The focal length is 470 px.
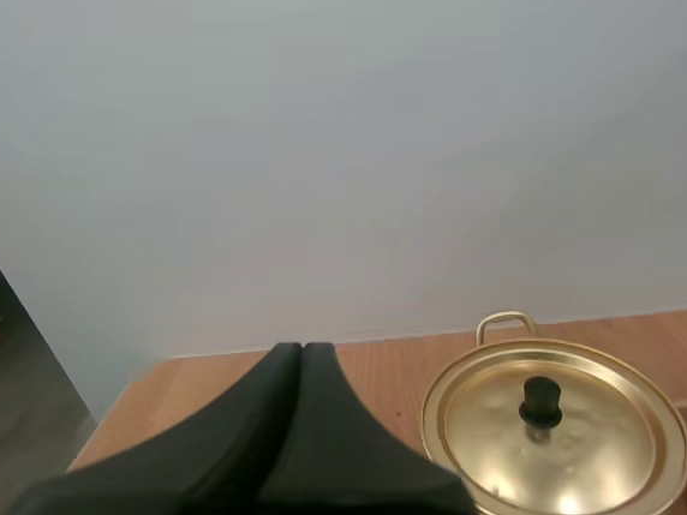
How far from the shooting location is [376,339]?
55.4 cm

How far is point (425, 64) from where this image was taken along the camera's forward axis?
405 millimetres

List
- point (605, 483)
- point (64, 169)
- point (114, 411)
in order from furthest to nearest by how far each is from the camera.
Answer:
point (114, 411) > point (64, 169) > point (605, 483)

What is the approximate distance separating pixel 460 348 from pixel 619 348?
15.8 cm

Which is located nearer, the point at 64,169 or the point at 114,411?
the point at 64,169

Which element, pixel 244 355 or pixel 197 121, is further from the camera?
pixel 244 355

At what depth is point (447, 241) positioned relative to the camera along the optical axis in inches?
19.17

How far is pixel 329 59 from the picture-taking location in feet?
1.34

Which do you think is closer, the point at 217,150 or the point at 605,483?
the point at 605,483

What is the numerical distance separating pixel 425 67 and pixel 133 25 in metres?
0.26

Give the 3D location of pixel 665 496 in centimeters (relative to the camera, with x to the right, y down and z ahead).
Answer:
(17.8, 13.3, 25.5)

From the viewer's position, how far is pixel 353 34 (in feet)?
1.30

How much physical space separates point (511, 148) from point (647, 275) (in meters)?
0.21

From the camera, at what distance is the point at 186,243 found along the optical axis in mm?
514

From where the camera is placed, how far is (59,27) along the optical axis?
1.356 ft

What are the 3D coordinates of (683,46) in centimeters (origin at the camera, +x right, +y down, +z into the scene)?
(28.8, -17.9, 38.1)

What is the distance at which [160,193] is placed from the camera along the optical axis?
487 mm

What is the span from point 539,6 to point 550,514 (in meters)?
0.38

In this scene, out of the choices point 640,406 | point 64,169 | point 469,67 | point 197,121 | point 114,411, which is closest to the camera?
point 640,406

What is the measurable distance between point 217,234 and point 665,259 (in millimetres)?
472

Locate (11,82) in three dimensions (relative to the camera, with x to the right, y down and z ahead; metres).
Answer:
(-0.314, -0.166, 0.441)

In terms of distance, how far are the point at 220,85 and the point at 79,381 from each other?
451 millimetres

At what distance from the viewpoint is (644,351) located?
0.46 m
